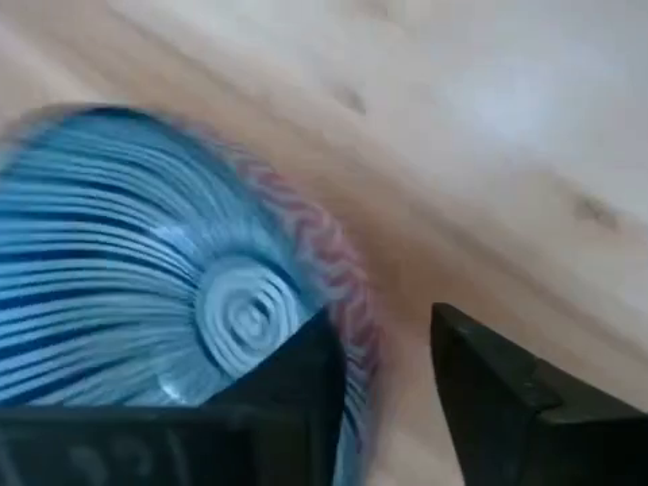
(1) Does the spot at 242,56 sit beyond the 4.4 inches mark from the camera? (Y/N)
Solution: Y
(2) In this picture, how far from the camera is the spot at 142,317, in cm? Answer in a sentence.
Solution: Along the camera's viewing axis, the spot at 142,317 is 14.9 centimeters out.
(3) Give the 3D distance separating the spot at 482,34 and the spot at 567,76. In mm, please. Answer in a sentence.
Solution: The segment joining the spot at 482,34 and the spot at 567,76 has a length of 26 millimeters.
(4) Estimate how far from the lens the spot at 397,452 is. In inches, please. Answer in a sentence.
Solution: Relative to the camera, the spot at 397,452 sits at a depth of 5.5 inches.
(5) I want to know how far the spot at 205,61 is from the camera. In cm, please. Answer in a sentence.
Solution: The depth of the spot at 205,61 is 15.4 centimeters.
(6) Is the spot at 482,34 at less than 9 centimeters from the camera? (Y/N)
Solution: N
